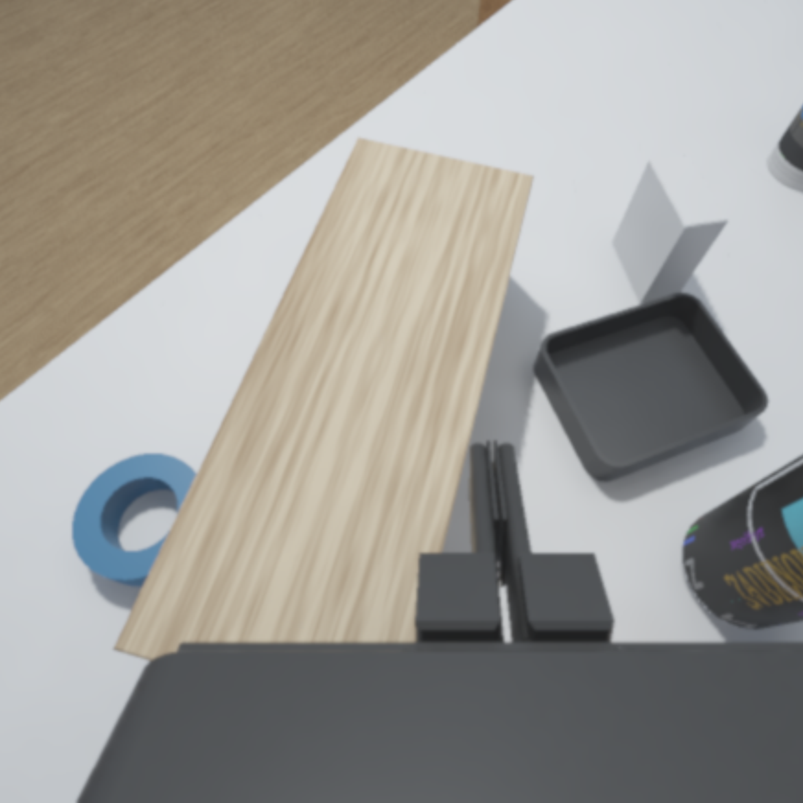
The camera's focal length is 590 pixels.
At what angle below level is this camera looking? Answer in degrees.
65

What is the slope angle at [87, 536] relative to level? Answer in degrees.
0

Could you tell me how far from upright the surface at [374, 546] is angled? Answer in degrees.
90

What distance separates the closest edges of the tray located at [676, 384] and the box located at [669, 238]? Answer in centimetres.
1.0

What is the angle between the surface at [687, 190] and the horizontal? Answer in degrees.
0

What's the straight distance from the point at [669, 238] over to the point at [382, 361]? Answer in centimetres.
17.2

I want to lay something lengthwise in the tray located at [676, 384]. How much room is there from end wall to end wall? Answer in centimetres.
9.3

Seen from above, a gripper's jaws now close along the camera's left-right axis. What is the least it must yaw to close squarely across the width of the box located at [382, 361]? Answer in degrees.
17

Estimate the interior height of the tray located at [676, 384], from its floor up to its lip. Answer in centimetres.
2.0

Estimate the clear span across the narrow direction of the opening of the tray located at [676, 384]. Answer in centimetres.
7.3

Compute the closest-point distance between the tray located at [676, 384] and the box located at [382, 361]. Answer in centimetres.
2.4

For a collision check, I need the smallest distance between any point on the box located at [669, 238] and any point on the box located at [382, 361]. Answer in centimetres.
7.0

